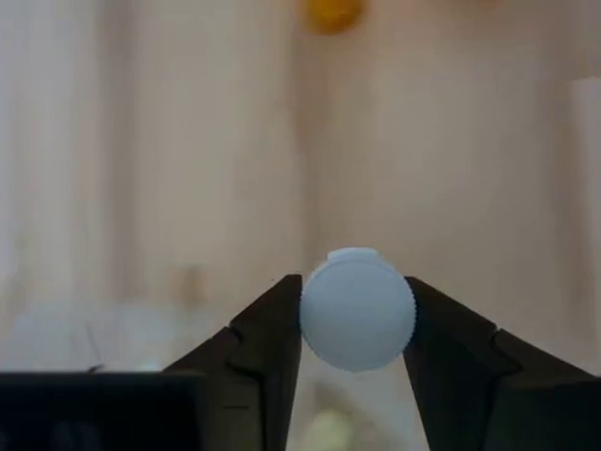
A gripper closing on the white cap seen at [357, 301] needs an opening of about 0.027 m.
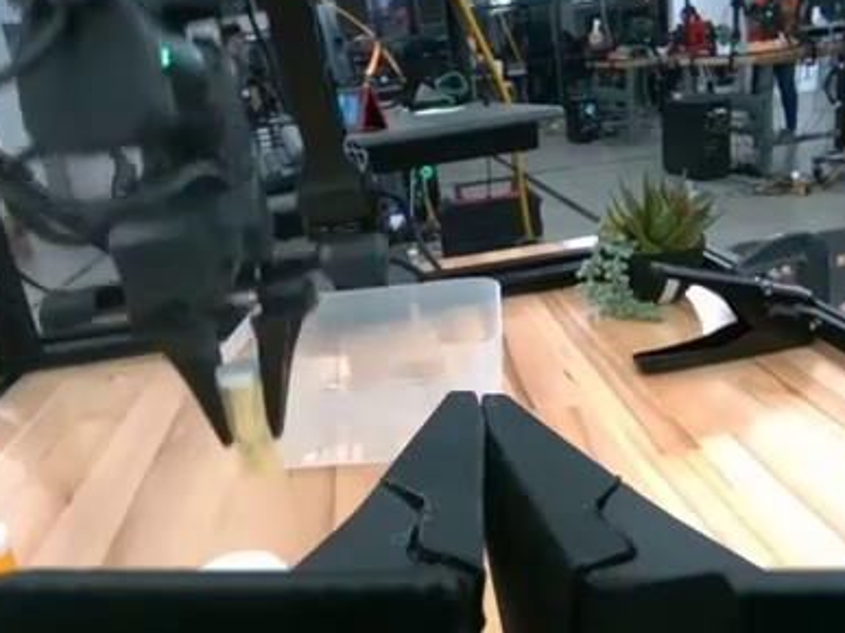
A gripper closing on the green plant seen at [664, 215] needs an opening of about 0.090 m.
